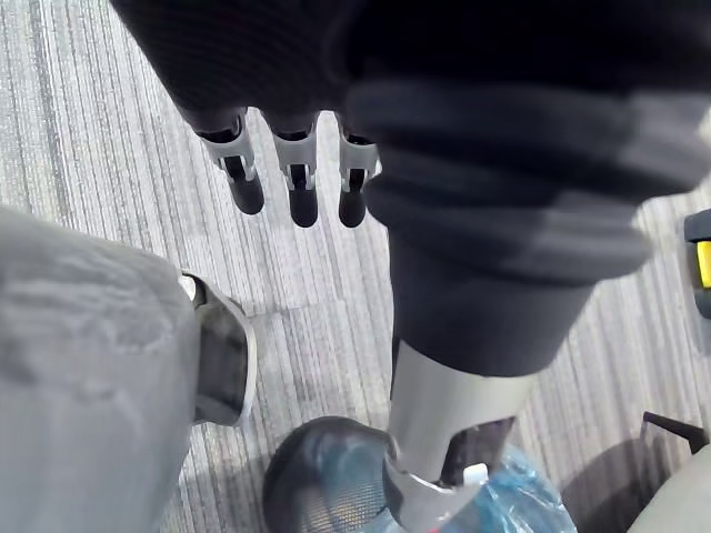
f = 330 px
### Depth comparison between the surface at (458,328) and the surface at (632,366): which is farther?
The surface at (632,366)

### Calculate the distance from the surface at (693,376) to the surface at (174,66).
1202 millimetres

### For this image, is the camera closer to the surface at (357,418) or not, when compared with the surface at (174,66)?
No

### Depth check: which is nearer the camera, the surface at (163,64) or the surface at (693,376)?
The surface at (163,64)

